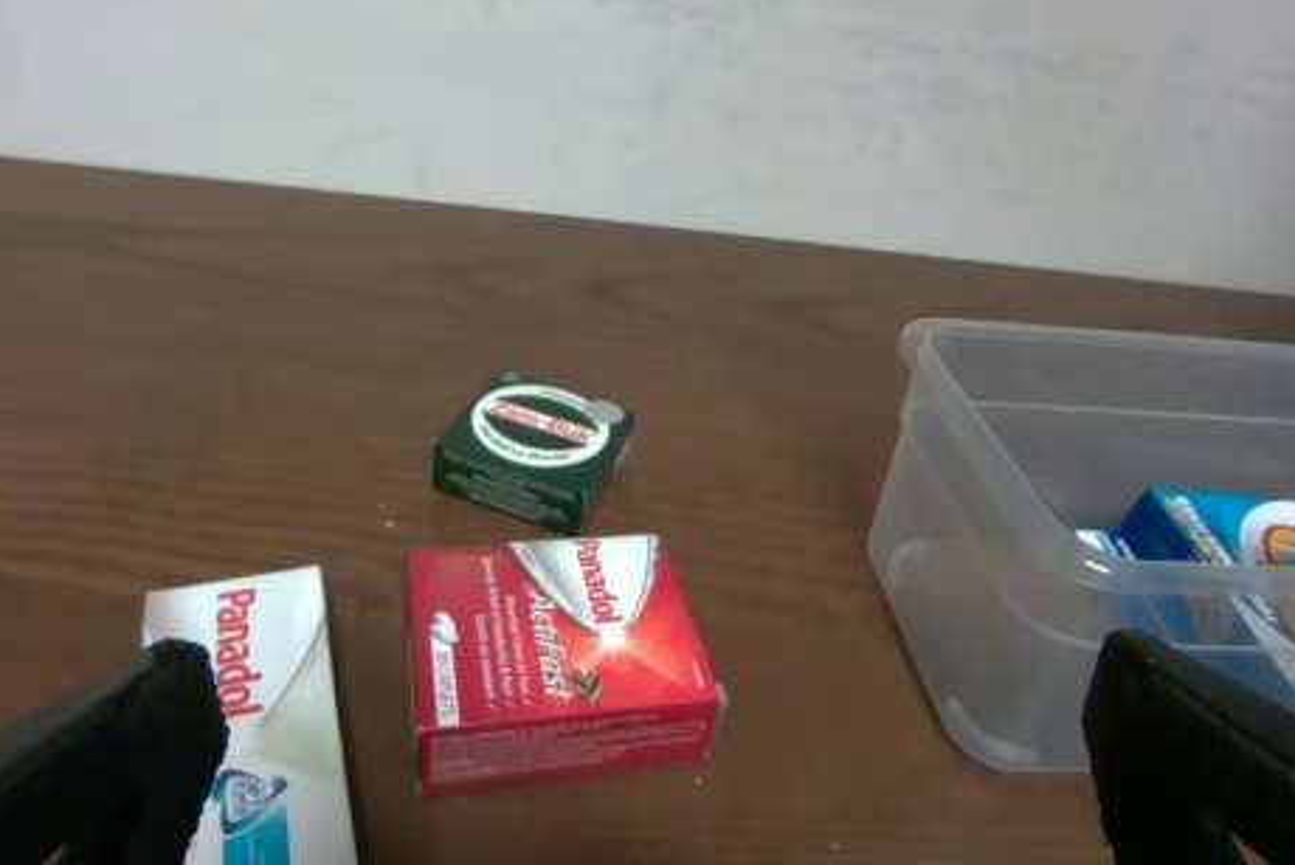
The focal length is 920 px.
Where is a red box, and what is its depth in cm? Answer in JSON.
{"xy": [564, 686], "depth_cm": 26.1}
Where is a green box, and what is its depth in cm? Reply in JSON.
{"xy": [527, 455], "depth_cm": 35.7}
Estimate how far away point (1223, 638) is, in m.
0.251
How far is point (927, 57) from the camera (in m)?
0.573
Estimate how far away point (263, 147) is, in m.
0.582
